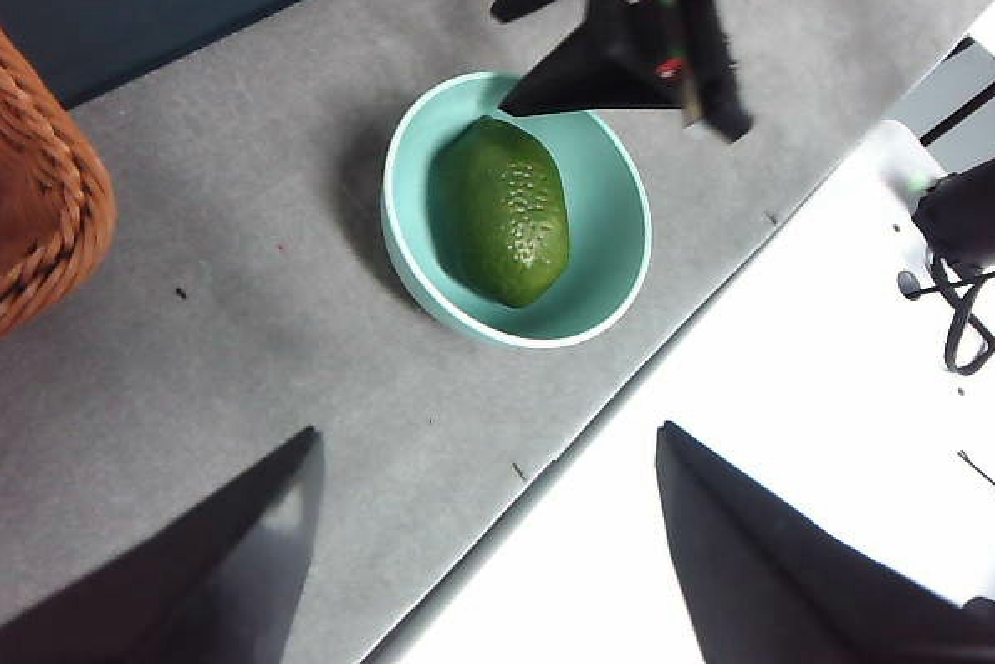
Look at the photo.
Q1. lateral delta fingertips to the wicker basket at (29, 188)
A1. 0.151 meters left

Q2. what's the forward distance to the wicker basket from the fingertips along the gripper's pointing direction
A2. roughly 0.135 meters

